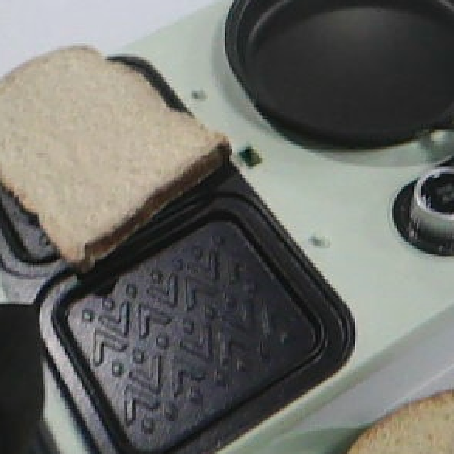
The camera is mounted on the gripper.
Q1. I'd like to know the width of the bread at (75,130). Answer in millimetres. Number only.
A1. 98

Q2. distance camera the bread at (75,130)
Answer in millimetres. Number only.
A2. 422

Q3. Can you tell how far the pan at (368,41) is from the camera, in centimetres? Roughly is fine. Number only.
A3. 47

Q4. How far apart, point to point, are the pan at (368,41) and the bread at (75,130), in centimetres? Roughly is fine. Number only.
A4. 18

